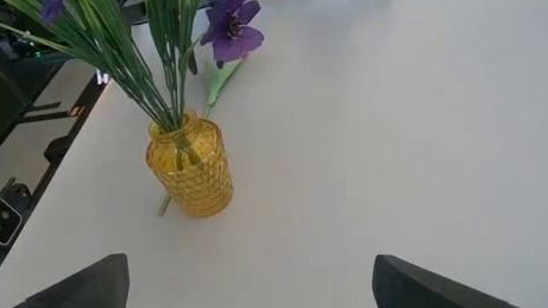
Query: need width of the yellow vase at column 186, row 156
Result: Close to 64 mm.
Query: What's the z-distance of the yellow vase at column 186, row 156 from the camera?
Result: About 337 mm.
